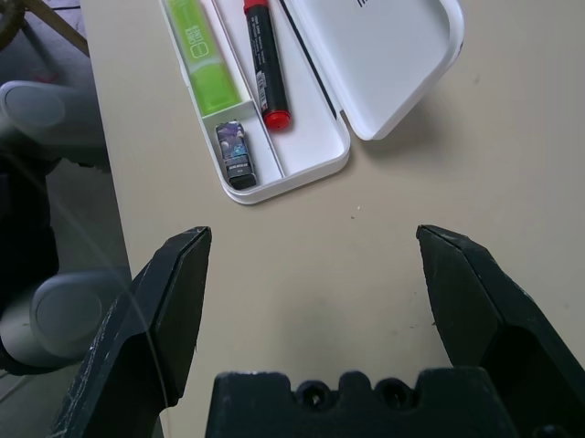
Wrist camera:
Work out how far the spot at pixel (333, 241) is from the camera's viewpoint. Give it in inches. roughly 8.9 in
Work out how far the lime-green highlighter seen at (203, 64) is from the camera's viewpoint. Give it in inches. roughly 9.8 in
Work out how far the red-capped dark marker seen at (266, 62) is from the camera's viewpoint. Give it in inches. roughly 9.5 in
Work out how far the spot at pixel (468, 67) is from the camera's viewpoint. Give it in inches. roughly 9.8 in
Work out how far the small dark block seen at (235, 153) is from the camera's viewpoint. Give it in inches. roughly 9.0 in
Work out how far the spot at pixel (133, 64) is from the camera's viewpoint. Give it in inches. roughly 10.6 in
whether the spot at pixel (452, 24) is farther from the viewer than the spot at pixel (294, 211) no
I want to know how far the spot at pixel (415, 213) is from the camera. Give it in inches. roughly 8.9 in
